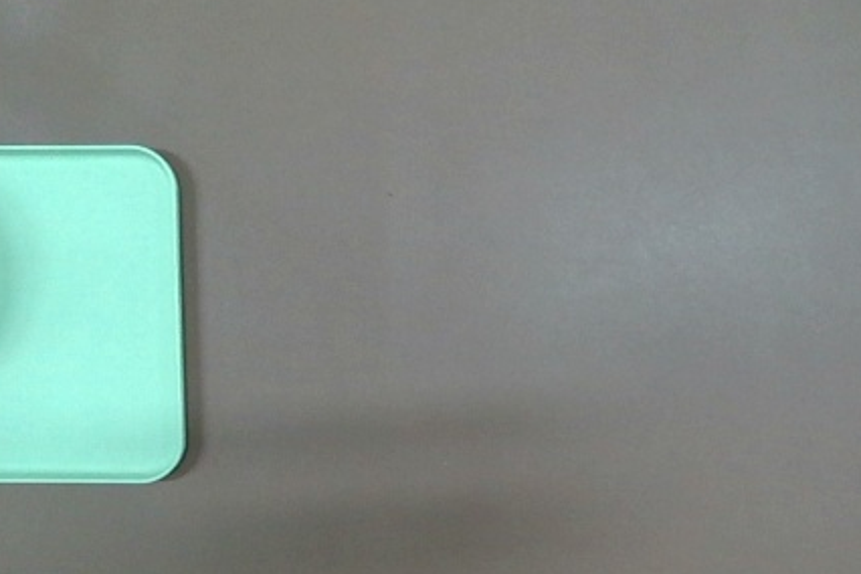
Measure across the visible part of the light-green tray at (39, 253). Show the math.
True size ~ 26.4 cm
Opposite edges: (41, 148), (41, 480)
Size in the image = 480 - 148 = 332 px
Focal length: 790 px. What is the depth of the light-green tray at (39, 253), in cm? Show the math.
Depth = focal length * true size / size in the image = 790 * 26.4 / 332 = 62.8 cm
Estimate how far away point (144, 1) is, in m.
0.604
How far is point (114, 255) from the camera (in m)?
0.614
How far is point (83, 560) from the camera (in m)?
0.631
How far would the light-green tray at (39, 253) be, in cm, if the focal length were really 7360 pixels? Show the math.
Depth = focal length * true size / size in the image = 7360 * 26.4 / 332 = 585.3 cm
